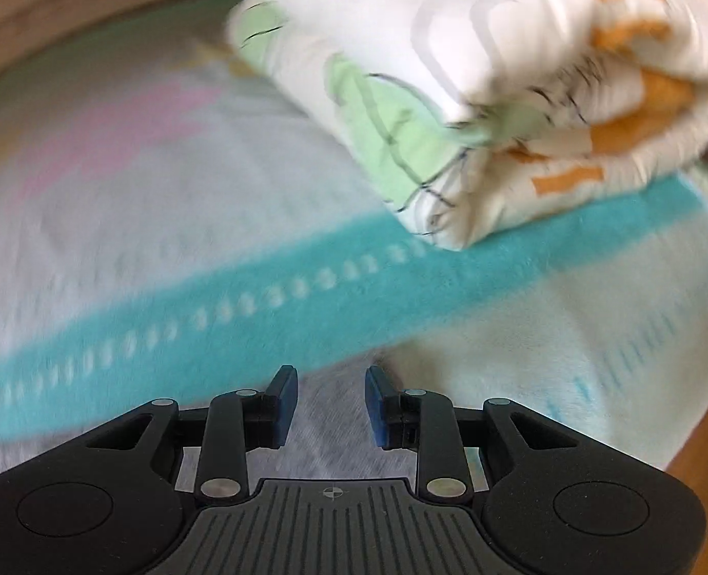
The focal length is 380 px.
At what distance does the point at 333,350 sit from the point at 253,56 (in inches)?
18.00

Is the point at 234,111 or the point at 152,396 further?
the point at 234,111

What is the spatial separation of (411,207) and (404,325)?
0.088 meters

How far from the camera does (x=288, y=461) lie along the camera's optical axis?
0.215 metres

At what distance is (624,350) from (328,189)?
0.324 metres

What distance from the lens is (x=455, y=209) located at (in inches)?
11.25

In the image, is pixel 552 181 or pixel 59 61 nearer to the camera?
pixel 552 181

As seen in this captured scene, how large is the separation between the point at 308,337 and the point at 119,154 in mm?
380

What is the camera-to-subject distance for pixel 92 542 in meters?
0.037

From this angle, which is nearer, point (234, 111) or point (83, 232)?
point (83, 232)

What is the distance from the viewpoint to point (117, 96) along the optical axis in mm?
535

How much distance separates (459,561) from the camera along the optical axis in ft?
0.138

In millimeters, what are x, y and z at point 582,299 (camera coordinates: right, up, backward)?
(210, -10, -308)

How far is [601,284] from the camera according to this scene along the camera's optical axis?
12.53 inches

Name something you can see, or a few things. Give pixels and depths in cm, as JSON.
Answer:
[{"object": "pants", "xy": [331, 423], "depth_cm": 23.1}]

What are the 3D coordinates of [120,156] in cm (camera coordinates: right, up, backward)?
(-30.4, 17.3, -41.7)

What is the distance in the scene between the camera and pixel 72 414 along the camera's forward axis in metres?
0.222

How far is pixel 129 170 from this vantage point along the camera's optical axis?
1.288 feet
